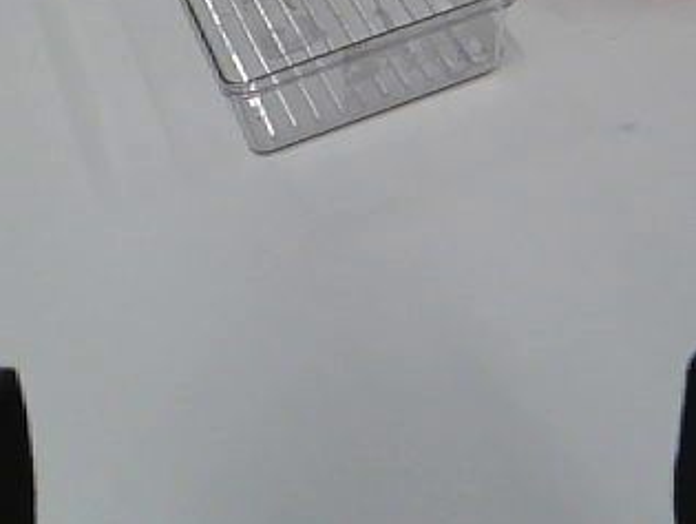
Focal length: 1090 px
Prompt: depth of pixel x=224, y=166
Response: About 47.3 centimeters

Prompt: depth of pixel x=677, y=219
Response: About 43.5 centimeters

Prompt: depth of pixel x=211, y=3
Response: About 53.5 centimeters

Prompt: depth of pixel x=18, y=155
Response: About 48.7 centimeters

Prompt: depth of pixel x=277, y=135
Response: About 47.4 centimeters

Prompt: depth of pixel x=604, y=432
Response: About 38.7 centimeters

